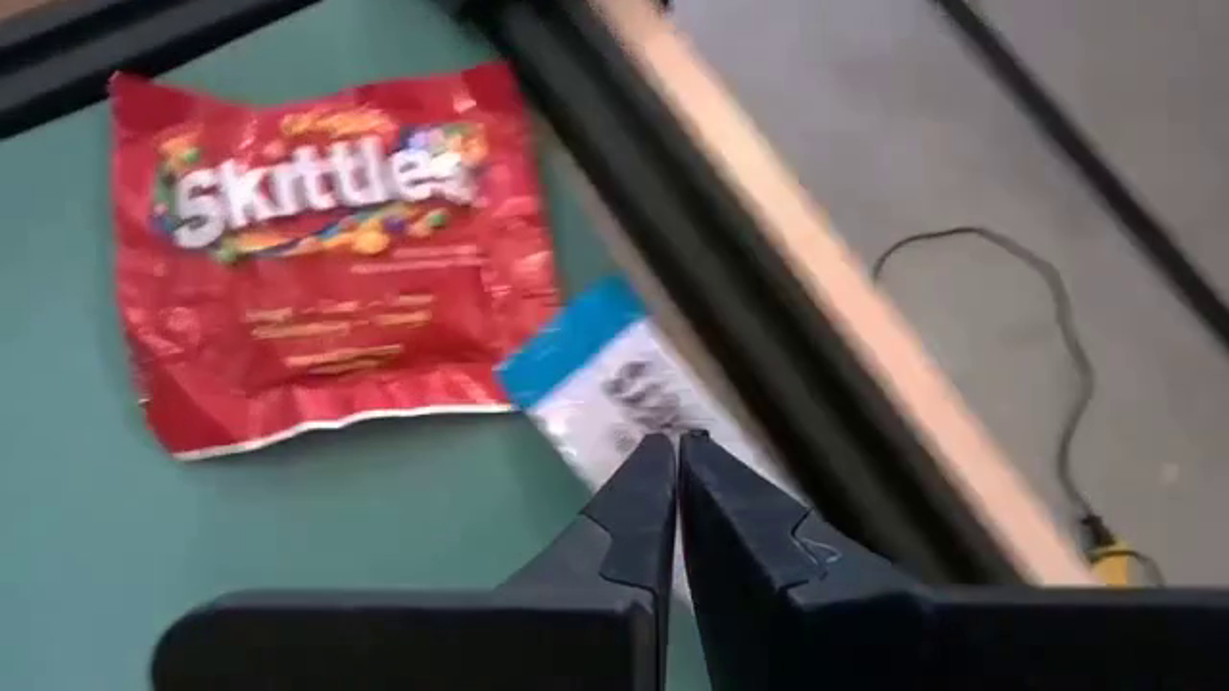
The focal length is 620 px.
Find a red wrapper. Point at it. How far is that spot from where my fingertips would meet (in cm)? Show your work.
Where the fingertips would meet: pixel (677, 461), depth ≈ 11.0 cm
Red wrapper: pixel (335, 265), depth ≈ 12.5 cm
Forward = object depth - fingertip depth = 12.5 - 11.0 = 1.5 cm
Right of the fingertips ≈ -6.8 cm
Down from the fingertips ≈ -3.7 cm
Straight-line distance = √(forward² + right² + down²) = √(1.5² + (-6.8)² + (-3.7)²) = 7.9 cm
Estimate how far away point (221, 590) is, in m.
0.118
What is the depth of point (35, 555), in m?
0.117
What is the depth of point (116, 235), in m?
0.127
